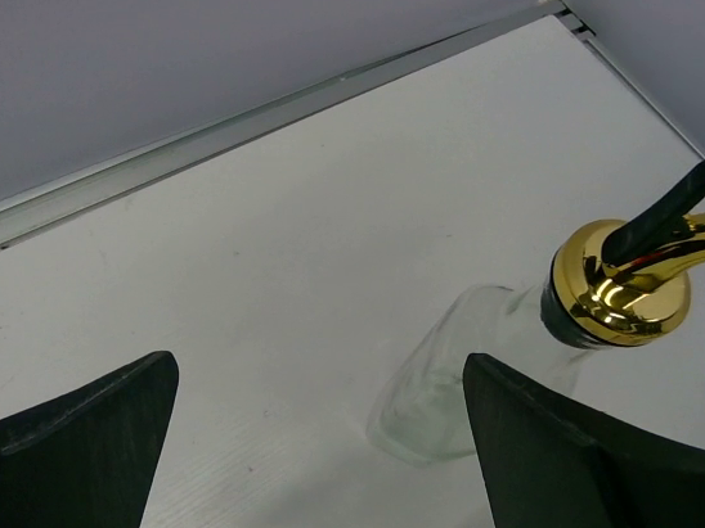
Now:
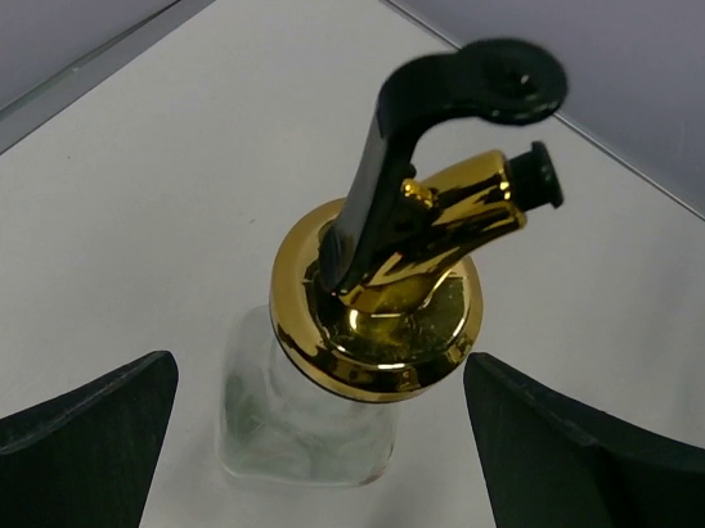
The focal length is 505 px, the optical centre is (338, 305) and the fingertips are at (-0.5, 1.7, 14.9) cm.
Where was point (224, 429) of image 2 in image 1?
[390, 392]
